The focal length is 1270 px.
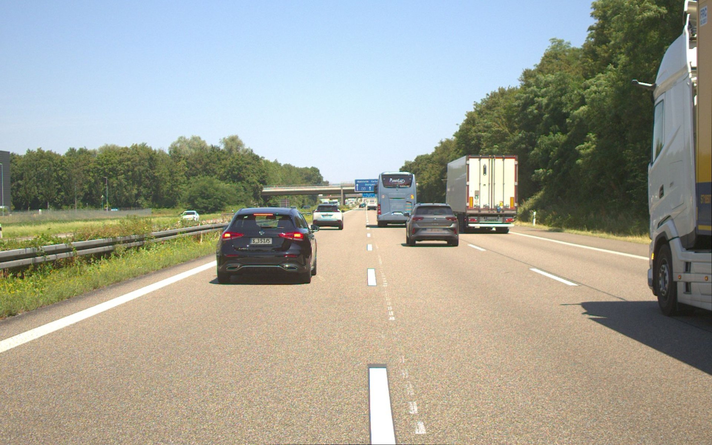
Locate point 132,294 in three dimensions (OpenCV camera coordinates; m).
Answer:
(-3.59, 1.23, 20.56)

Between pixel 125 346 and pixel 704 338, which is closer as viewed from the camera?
pixel 125 346

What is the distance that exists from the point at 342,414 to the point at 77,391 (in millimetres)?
2394

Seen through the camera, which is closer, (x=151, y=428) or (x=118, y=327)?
(x=151, y=428)

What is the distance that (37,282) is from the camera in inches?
774

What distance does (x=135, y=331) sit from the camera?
594 inches

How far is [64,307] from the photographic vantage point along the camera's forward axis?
18.3 m

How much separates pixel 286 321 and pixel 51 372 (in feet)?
17.4

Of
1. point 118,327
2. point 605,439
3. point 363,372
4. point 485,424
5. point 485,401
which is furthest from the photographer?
point 118,327

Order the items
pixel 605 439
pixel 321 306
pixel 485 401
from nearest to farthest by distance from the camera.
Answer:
pixel 605 439 → pixel 485 401 → pixel 321 306

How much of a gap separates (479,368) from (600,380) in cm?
126

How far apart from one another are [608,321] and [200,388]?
7.55 metres

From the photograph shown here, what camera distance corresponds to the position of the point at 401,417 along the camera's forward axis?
29.8 feet

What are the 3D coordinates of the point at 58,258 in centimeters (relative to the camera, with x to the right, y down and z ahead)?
(-582, 80, 2503)

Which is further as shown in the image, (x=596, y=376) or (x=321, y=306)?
(x=321, y=306)

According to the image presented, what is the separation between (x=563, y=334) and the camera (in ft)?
48.4

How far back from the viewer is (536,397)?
10.0m

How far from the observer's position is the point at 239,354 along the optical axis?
12.7 m

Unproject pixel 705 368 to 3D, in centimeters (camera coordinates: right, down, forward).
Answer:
(324, 138, 1172)

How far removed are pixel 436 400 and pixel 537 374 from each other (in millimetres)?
1721

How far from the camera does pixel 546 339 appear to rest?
14248mm

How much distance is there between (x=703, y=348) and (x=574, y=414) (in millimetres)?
4618

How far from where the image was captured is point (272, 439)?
8140 mm
